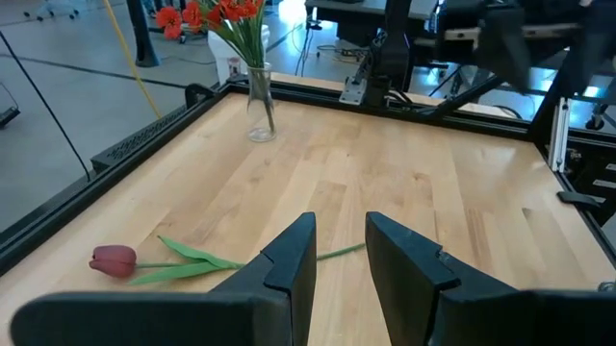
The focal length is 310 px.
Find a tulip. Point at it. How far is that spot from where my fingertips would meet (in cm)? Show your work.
Where the fingertips would meet: at (339, 230), depth ≈ 11.0 cm
Tulip: at (114, 259), depth ≈ 35.2 cm
Forward = object depth - fingertip depth = 35.2 - 11.0 = 24.2 cm
Right of the fingertips ≈ -23.4 cm
Down from the fingertips ≈ 7.6 cm
Distance = sqrt(forward^2 + right^2 + down^2) = sqrt(24.2^2 + (-23.4)^2 + 7.6^2) = 34.5 cm
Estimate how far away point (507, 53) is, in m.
0.27
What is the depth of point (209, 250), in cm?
40.2
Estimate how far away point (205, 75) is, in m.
3.35
